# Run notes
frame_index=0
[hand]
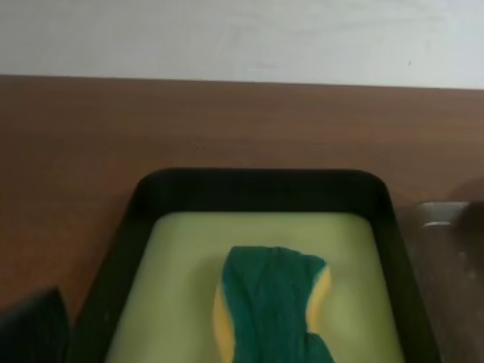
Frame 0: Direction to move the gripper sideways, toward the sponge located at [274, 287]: left.
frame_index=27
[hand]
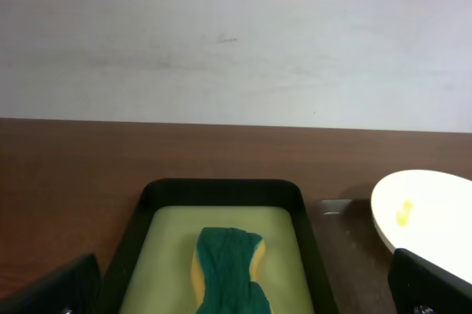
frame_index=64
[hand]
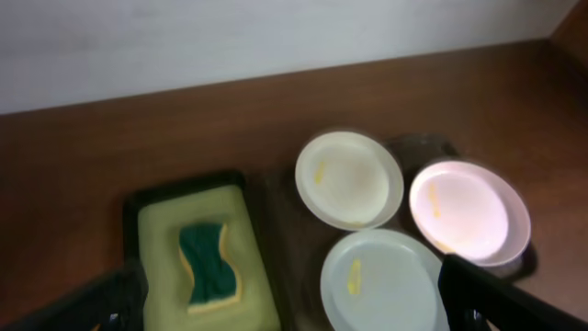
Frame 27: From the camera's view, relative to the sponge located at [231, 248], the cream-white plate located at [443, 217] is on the right.
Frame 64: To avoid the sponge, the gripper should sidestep right.
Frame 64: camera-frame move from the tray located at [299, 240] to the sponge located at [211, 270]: 0.119 m to the left, 0.025 m down and 0.066 m back
